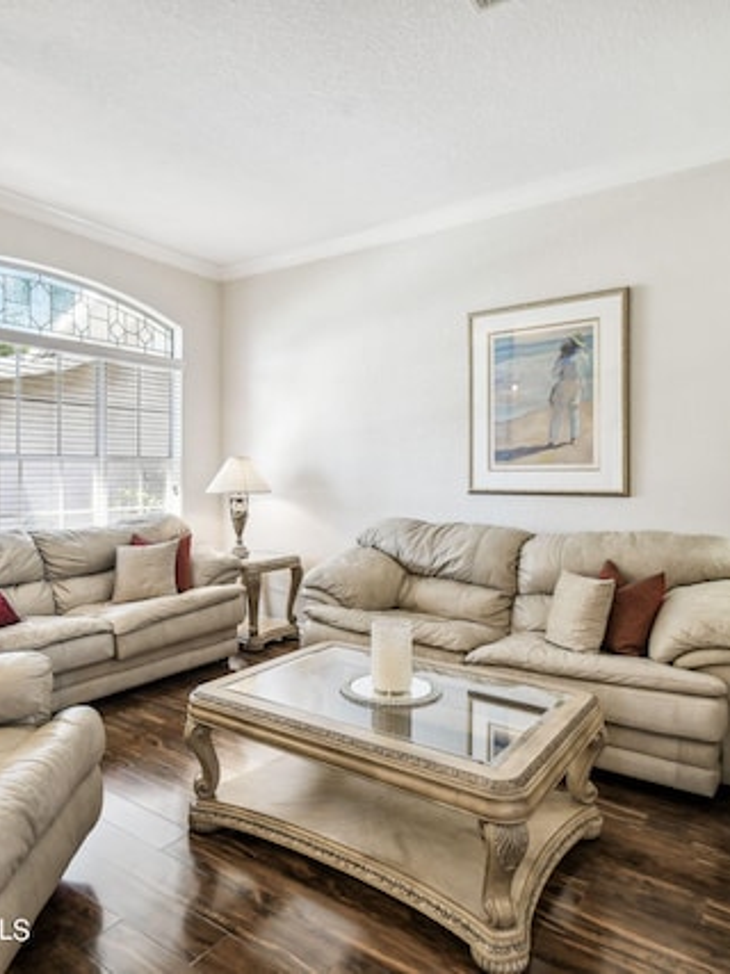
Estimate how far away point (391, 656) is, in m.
2.287
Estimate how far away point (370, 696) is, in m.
2.283
